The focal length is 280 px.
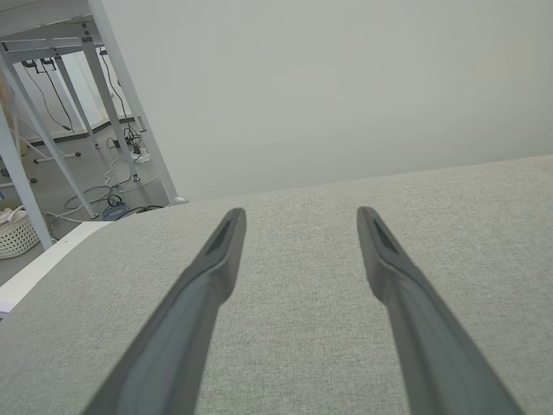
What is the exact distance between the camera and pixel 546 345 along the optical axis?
0.563ft

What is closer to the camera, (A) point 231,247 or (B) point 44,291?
(A) point 231,247

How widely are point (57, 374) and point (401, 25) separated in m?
0.682

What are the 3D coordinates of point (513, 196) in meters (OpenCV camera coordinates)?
(0.274, -0.013, 0.304)

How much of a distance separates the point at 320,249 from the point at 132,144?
7.067 ft

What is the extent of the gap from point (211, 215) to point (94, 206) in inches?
50.82

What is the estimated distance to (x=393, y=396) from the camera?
17.2 cm

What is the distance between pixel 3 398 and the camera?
0.228m

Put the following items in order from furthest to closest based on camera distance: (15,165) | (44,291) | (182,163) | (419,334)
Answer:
(15,165)
(182,163)
(44,291)
(419,334)

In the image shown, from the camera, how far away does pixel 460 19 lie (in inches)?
18.76

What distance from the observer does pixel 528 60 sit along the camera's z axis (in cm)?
50.1

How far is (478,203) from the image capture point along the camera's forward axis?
0.304 m

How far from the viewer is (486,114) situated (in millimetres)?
564

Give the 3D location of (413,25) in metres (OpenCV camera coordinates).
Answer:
(0.255, -0.339, 0.488)

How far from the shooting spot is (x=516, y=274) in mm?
218

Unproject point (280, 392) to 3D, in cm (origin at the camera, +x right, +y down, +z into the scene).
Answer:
(0.3, 12.3, 18.8)

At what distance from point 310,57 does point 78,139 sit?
273.4cm

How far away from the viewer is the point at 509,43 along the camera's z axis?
0.489 meters

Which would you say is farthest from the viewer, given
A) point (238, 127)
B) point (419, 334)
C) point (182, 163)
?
point (182, 163)

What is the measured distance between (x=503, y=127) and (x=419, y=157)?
188 millimetres

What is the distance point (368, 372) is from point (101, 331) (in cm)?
23.6

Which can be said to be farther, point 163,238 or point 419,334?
point 163,238

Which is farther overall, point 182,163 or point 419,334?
point 182,163
